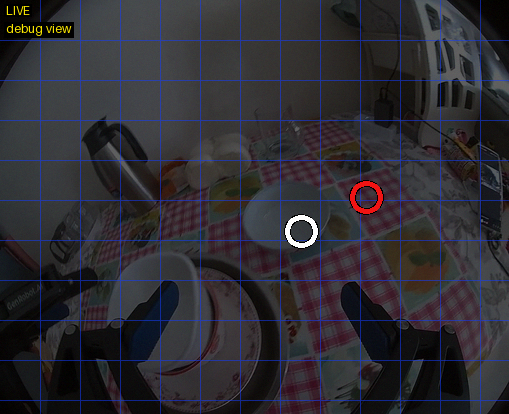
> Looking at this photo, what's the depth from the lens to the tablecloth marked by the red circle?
Roughly 28.6 cm.
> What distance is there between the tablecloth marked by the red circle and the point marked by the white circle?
Around 13.6 cm, point to point.
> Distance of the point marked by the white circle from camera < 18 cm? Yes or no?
no
